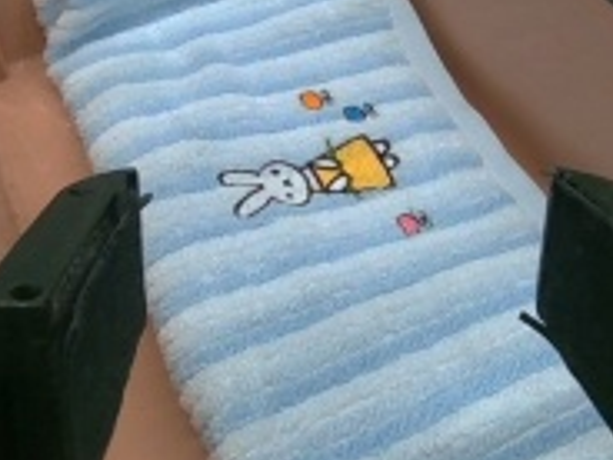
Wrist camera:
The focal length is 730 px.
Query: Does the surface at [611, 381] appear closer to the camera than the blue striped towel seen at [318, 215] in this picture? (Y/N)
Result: Y
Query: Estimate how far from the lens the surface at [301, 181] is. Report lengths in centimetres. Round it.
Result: 24 centimetres
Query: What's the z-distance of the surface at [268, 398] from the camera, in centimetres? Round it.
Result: 19 centimetres
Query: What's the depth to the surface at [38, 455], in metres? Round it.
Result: 0.07 metres
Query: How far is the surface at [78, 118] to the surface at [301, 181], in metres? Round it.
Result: 0.09 metres
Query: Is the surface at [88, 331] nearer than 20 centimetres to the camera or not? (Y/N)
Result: Y
